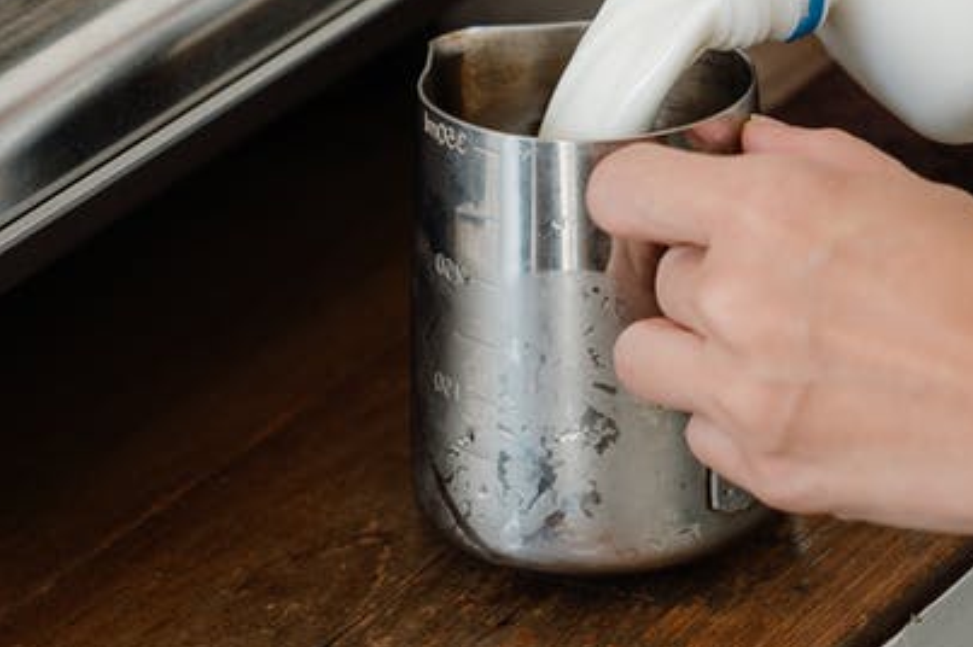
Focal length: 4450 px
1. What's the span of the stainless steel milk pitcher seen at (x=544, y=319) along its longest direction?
4.3 inches
